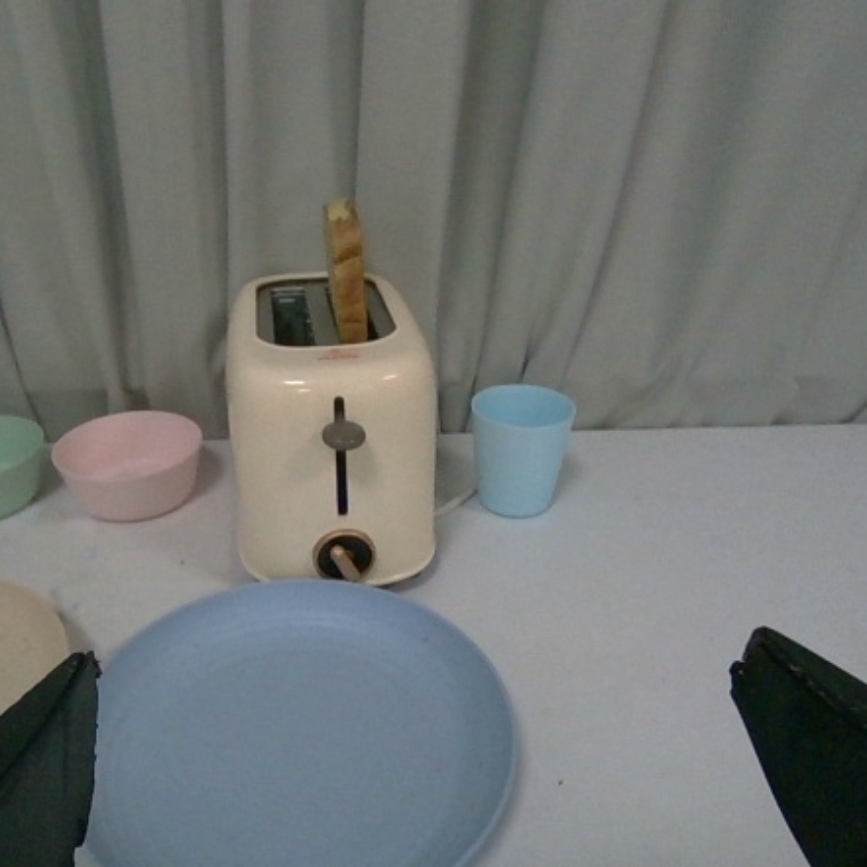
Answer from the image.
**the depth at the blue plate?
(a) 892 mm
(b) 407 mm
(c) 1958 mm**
b

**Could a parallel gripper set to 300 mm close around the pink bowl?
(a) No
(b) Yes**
b

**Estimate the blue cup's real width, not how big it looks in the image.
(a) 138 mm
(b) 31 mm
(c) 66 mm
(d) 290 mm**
c

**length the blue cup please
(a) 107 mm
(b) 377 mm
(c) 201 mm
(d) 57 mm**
a

